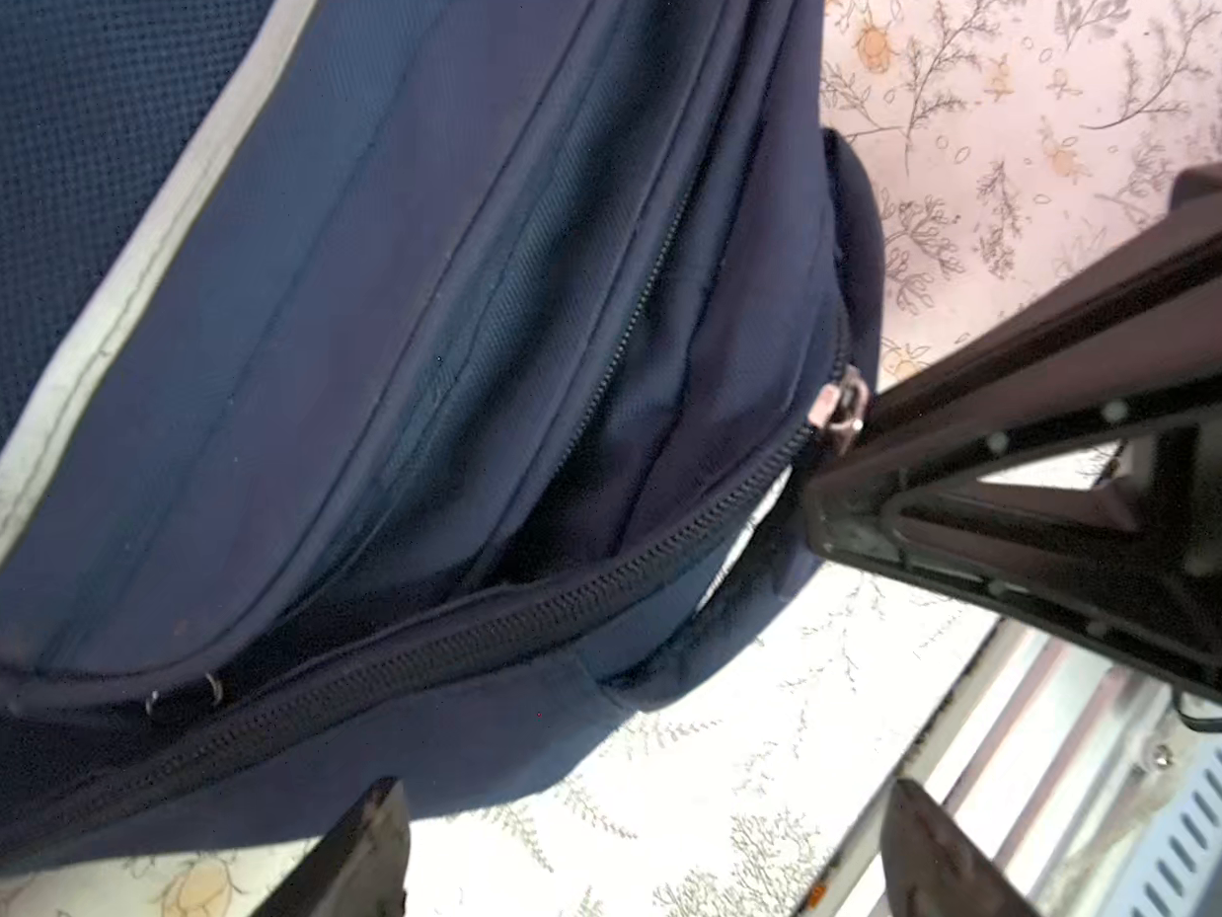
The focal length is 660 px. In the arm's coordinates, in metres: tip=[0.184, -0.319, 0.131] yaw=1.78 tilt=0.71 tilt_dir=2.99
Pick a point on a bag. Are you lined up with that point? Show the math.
Bag: at (304, 226)
Where the gripper would land if lowered straight down: (577, 736)
Error right in the image ≈ -0.057 m
Error up in the image ≈ 0.093 m
Image right, in the arm's axes = (cos(yaw), sin(yaw)) = (cos(1.78), sin(1.78)) = (-0.208, 0.978)
Image up, in the arm's axes = (-sin(yaw), cos(yaw)) = (-0.978, -0.208)
Move = error right · image right + error up · image up = -0.057 · (-0.208, 0.978) + 0.093 · (-0.978, -0.208) = (-0.079, -0.075) m
Goal = tip + move = (0.184, -0.319) + (-0.079, -0.075) = (0.105, -0.394) m
Distance to move = √((-0.079)² + (-0.075)²) = 0.109 m
Lined up (within 0.02 m)? 0.109 ≥ 0.02, so no
